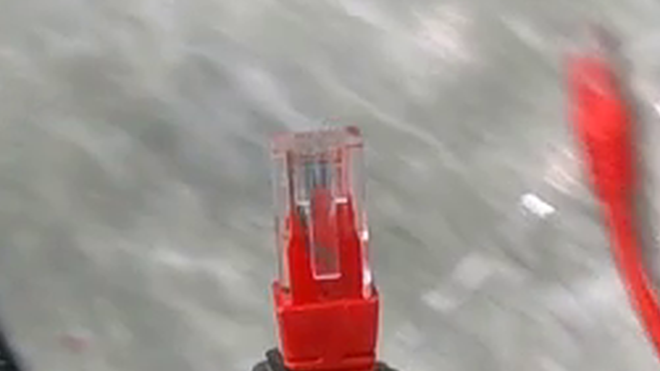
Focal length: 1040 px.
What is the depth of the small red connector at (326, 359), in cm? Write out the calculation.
Actual size ≈ 1.1 cm
Edge pixels: (288, 364), (375, 355)
Size in pixels = sqrt((375 - 288)^2 + (364 - 355)^2) = 87 px
Distance = focal length * actual size / size in pixels = 1040 * 1.1 / 87 = 13.1 cm
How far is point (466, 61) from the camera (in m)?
0.291
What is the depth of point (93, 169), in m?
0.387
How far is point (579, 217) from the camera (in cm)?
27.3
